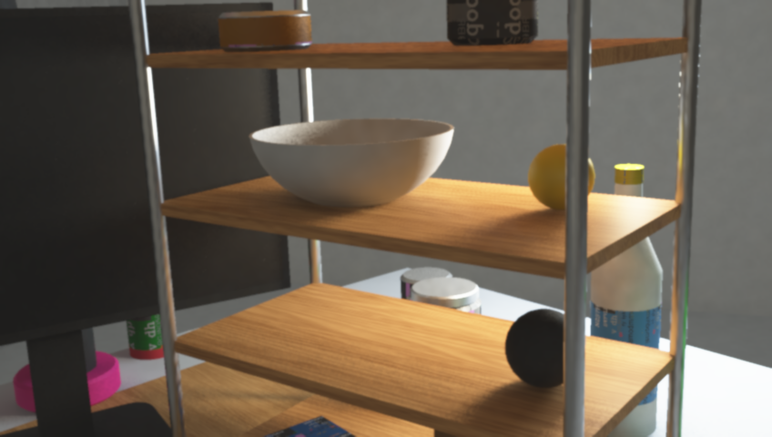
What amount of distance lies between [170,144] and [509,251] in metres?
0.478

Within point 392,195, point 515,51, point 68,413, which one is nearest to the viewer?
point 515,51

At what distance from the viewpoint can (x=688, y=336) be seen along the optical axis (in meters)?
3.729

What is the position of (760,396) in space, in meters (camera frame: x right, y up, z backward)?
(0.458, -0.218, -1.055)

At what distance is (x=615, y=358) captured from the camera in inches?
31.07

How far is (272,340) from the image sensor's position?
34.00 inches

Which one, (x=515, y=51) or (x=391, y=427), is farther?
(x=391, y=427)

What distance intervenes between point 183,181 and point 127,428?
0.298 metres

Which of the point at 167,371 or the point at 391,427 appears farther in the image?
the point at 391,427

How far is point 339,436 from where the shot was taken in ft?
2.951

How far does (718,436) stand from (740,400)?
0.354 ft

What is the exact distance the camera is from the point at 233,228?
1011 mm

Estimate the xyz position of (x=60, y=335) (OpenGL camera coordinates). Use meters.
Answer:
(-0.355, -0.128, -0.941)

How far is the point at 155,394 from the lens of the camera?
3.678 feet

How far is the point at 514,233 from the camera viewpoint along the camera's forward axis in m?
0.675

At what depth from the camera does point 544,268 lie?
0.602m

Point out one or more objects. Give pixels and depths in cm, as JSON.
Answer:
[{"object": "can", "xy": [265, 31], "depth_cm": 76.4}]

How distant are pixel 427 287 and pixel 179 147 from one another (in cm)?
33.3
